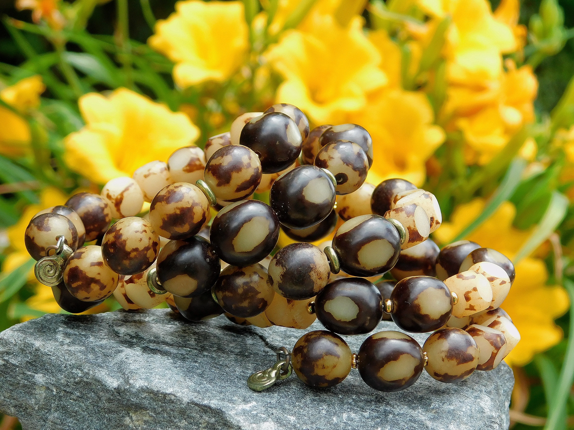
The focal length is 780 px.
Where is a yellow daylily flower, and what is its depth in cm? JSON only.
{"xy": [524, 281], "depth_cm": 22.7}
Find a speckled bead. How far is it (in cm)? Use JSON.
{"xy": [390, 361], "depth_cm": 14.9}
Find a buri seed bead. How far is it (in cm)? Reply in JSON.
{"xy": [367, 246], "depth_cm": 14.7}
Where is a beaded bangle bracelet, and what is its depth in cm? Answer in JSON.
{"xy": [294, 269], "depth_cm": 14.6}
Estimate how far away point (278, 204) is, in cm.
14.8
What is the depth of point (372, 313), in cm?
15.0
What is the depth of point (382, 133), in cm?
23.8
